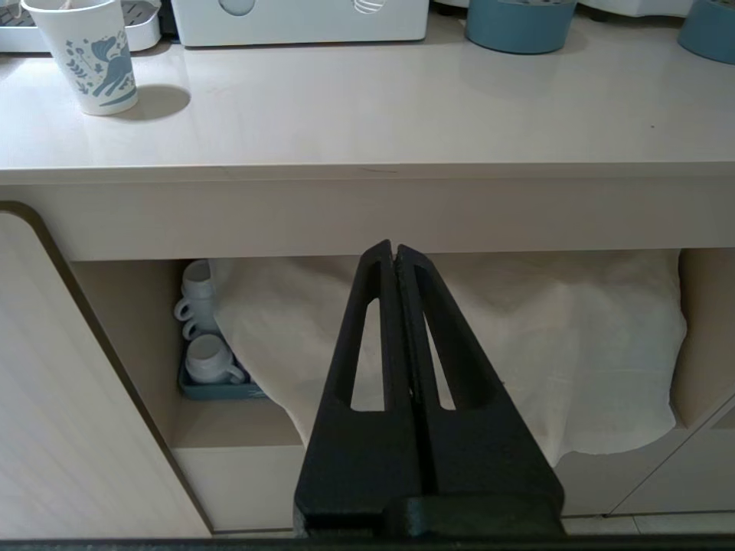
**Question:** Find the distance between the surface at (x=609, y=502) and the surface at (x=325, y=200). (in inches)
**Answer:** 36.5 in

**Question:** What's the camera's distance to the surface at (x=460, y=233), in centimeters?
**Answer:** 46.4 cm

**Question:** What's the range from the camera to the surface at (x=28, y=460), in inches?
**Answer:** 27.5 in

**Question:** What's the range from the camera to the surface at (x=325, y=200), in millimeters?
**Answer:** 425 mm

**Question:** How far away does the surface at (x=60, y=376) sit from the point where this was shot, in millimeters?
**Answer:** 566 mm

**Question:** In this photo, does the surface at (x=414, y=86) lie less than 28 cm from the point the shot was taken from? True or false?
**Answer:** false

